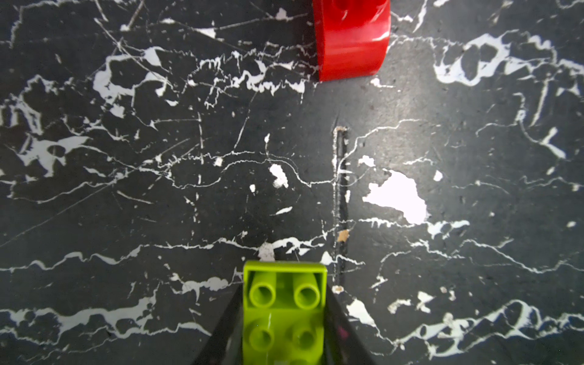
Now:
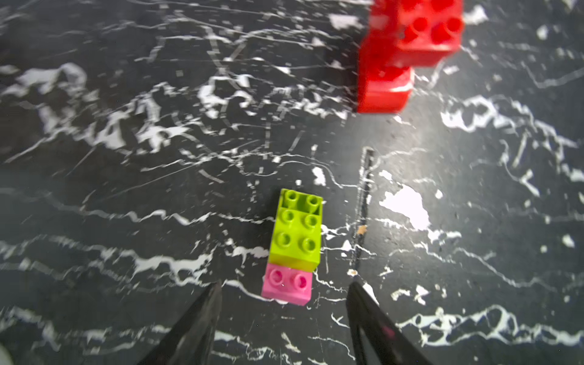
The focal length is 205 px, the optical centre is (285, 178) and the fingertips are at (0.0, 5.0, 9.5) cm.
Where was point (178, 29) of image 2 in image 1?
out of view
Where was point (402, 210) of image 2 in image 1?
[393, 203]
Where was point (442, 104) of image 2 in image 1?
[433, 52]
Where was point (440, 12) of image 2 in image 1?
out of view
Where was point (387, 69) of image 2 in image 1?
[351, 6]
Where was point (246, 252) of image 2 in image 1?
[198, 286]
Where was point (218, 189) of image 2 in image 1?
[147, 212]
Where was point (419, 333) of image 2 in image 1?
[425, 345]
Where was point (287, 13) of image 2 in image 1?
out of view
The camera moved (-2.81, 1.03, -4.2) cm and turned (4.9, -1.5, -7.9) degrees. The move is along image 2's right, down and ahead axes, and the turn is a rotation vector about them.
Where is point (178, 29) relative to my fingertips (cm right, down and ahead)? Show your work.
Match in image 1: out of view, so can't triangulate
Estimated depth ~ 15.9 cm
Right of the camera ~ -8.3 cm
Down from the camera ~ -10.9 cm
Offset = (right, down, depth) - fingertips = (-8.3, -10.9, 15.9) - (0.0, 5.0, 9.5) = (-8.3, -15.9, 6.4) cm
Would closing now pinch that exact spot? no
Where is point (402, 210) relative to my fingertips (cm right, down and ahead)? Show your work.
Match in image 1: (393, 203)
Lens distortion: small
Without the rotation = (393, 203) rotated by (-4.9, 1.5, 7.9) degrees = (396, 237)
Disparity in y = 237 - 210 = 27 px
Pixels from centre = 237 - 178 = 59 px
Depth = (focal length * move down - pixels from centre * move ahead) / disparity = (205 * 1.03 - 59 * (-4.2)) / 27 = (211.15 - (-247.8)) / 27 = 458.95 / 27 = 17.0 cm
Right of the camera ~ 9.8 cm
Down from the camera ~ 2.5 cm
Offset = (right, down, depth) - fingertips = (9.8, 2.5, 17.0) - (0.0, 5.0, 9.5) = (9.8, -2.5, 7.5) cm
Would closing now pinch that exact spot? no
